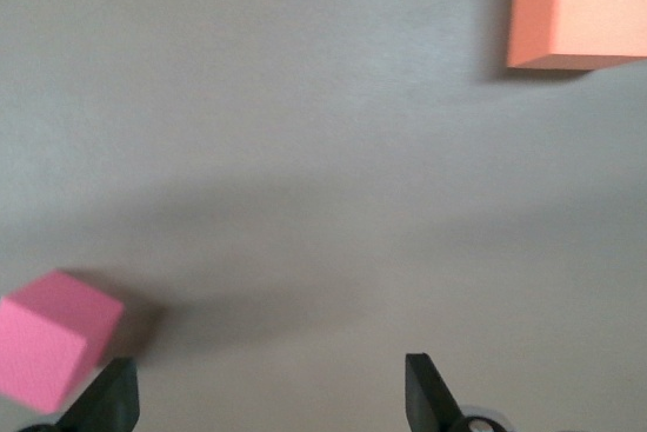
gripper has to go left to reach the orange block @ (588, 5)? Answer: No
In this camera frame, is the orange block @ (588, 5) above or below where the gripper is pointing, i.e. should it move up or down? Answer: Up
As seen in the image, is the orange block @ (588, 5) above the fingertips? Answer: Yes
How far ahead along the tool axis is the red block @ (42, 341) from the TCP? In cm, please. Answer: 12.3cm
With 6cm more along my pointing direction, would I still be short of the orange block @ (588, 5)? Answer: Yes
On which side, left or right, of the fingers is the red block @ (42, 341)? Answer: Left
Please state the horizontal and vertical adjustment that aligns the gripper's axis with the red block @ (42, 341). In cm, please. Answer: Left: 15.5cm / down: 4.9cm
